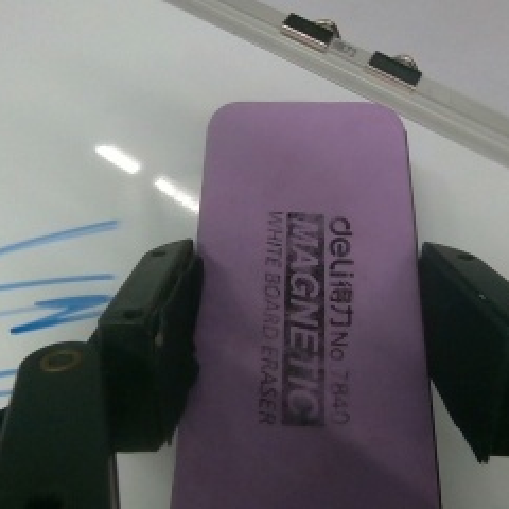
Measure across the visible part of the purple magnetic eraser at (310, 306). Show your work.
Real size ≈ 4.0 cm
Endpoints: (202, 306), (418, 306)
Size in pixels = 418 − 202 = 216 px
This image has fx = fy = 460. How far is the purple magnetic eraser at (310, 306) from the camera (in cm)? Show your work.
Depth = focal length × real size ÷ size in pixels = 460 × 4.0 ÷ 216 = 8.5 cm
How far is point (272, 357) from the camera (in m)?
0.08
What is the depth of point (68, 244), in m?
0.13
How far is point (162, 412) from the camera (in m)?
0.07
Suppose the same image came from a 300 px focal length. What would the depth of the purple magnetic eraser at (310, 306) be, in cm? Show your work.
Depth = focal length × real size ÷ size in pixels = 300 × 4.0 ÷ 216 = 5.6 cm
